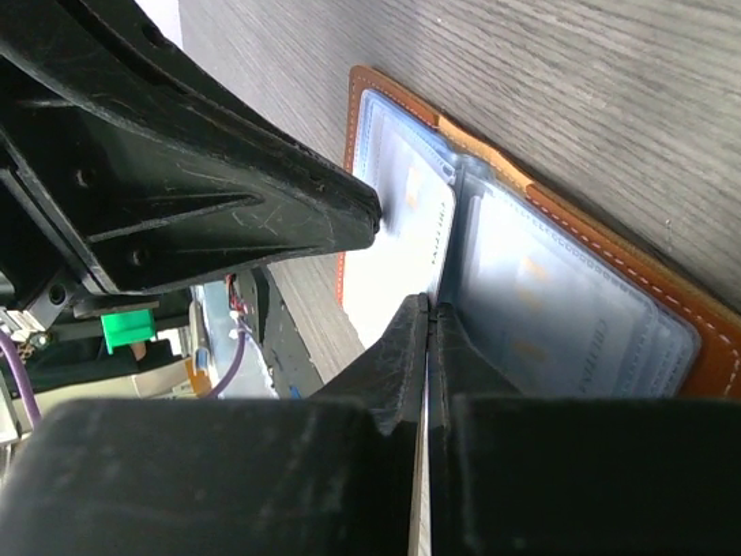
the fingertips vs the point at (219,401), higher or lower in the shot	higher
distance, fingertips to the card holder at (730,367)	8.2 cm
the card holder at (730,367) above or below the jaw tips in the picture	below
